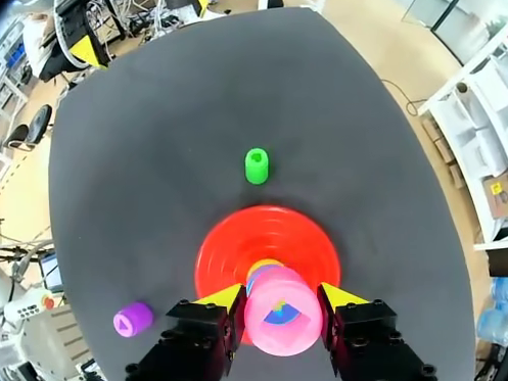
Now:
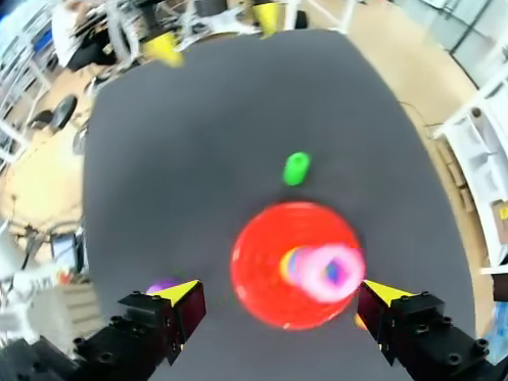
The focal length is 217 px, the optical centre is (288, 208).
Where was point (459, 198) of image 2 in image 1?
[448, 175]
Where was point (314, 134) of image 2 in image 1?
[278, 123]
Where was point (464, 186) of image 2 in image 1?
[453, 162]
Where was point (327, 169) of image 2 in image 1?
[295, 161]
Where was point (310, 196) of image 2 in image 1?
[275, 196]
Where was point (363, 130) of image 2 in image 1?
[335, 113]
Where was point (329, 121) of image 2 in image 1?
[295, 106]
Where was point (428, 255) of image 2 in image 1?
[416, 248]
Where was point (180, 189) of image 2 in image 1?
[140, 199]
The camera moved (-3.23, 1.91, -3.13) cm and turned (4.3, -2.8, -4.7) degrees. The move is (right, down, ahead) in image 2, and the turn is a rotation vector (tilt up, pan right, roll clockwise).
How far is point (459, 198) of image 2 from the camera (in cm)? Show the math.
Same point in image 1: (448, 175)
Lens distortion: too large to triangulate
Depth ≈ 116.9 cm
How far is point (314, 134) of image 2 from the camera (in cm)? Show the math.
Same point in image 1: (278, 123)
Lens distortion: too large to triangulate
Depth ≈ 33.6 cm
